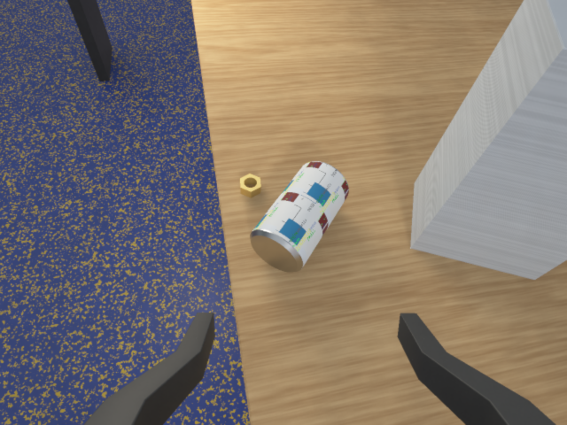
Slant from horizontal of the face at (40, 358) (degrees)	0 deg
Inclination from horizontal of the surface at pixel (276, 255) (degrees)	90 deg
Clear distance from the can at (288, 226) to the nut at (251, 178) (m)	0.038 meters
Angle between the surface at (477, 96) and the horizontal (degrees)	90 deg
